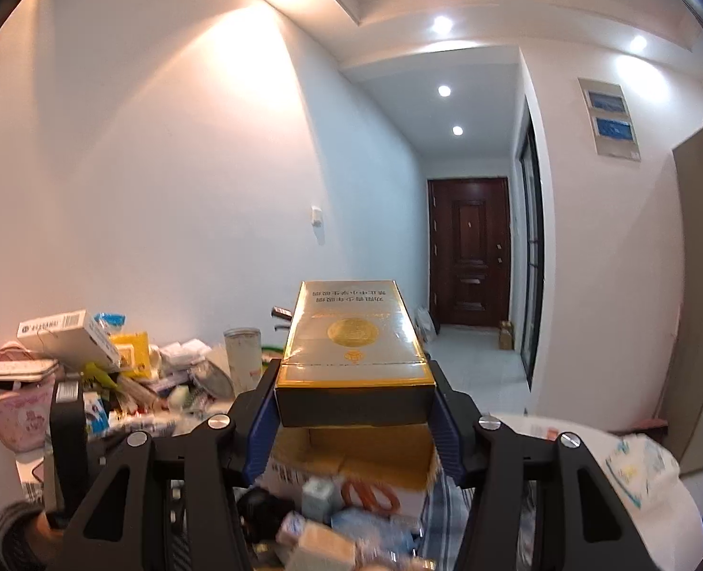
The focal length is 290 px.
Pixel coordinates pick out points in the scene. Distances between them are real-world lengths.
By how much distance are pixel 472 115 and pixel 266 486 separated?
10.333ft

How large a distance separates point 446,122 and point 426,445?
3.123m

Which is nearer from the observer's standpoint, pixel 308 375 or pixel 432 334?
pixel 308 375

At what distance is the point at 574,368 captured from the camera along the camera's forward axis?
1173 mm

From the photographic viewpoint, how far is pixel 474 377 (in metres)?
2.402

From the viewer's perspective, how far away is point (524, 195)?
2.683 meters

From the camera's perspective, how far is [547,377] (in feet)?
4.110

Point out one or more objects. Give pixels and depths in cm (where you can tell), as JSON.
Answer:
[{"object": "gold box", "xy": [354, 357], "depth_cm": 10.5}, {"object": "tissue pack", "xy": [636, 476]}]

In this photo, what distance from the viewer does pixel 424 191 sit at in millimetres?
3849

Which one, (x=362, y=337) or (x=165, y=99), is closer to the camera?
(x=362, y=337)

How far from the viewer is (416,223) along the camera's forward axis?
3.418 metres

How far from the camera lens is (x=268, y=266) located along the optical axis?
1.241 meters

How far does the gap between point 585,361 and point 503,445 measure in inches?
64.82

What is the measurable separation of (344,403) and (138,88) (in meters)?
1.067

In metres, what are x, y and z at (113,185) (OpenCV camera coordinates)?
(-0.685, -0.291, 0.597)

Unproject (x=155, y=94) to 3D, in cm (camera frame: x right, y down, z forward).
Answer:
(-64.4, -63.5, 64.2)

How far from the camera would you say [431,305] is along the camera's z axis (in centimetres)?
414.3

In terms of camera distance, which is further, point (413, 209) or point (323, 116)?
point (413, 209)
